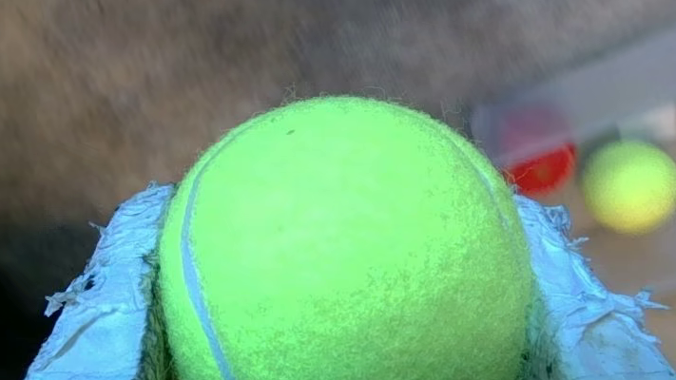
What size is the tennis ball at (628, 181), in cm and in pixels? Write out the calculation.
Physical size ≈ 6.7 cm
Opposite edges: (604, 146), (659, 225)
Size in pixels = √((659 − 604)² + (225 − 146)²) = 96 px
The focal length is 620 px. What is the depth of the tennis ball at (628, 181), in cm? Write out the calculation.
Depth = focal length × physical size ÷ size in pixels = 620 × 6.7 ÷ 96 = 43.3 cm
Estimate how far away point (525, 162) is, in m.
0.40
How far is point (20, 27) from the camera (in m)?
0.40
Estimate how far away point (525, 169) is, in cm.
40.6
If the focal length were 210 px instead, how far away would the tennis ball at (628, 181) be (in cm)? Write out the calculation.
Depth = focal length × physical size ÷ size in pixels = 210 × 6.7 ÷ 96 = 14.7 cm
